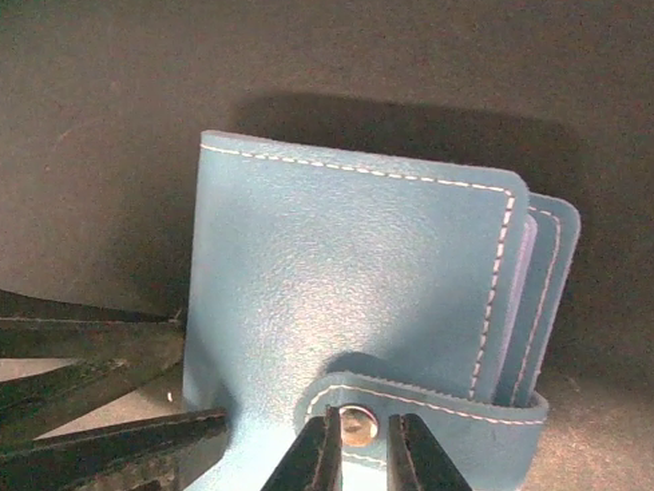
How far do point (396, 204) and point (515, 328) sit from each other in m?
0.033

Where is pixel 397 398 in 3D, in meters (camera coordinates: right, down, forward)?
(0.014, 0.029, 0.099)

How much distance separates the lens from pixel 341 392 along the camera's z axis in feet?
0.338

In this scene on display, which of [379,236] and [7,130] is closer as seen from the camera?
[379,236]

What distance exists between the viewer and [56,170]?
0.485 feet

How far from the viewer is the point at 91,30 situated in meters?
0.136

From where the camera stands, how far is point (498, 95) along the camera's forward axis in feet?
0.346

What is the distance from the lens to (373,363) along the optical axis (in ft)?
0.334

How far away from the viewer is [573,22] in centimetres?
9.9

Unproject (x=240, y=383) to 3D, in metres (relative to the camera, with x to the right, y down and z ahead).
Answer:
(-0.019, 0.030, 0.114)

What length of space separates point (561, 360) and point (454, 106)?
0.059 metres

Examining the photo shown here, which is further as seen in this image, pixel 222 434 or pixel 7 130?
pixel 7 130

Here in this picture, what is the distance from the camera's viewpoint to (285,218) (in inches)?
4.11

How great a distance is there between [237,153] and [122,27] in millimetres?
55

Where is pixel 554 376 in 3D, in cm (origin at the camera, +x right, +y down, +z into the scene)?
(5.0, 2.9, 11.1)

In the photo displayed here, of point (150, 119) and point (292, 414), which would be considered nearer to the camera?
point (292, 414)

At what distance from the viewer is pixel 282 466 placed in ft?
0.229

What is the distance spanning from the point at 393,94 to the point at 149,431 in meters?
0.085

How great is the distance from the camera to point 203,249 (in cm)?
11.4

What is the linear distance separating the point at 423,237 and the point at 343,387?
0.111 feet

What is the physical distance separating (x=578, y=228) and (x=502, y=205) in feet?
0.058
